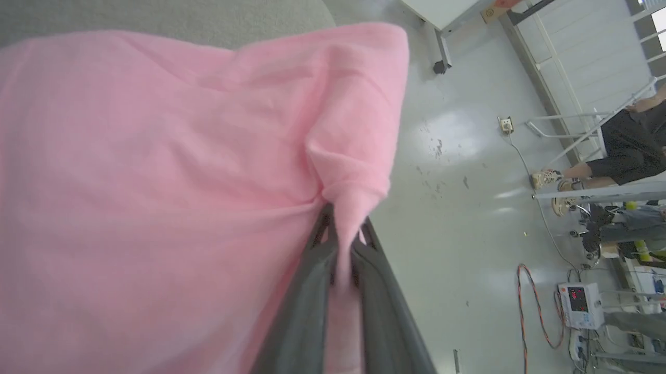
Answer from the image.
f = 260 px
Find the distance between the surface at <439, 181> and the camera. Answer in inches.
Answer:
45.1 in
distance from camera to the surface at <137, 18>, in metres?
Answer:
0.155 m
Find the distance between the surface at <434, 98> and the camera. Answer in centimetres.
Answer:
131.0 cm
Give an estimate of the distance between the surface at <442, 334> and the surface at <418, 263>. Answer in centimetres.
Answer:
26.9 cm
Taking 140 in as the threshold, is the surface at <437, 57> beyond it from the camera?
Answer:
No
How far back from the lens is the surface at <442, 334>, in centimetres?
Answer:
91.2 cm
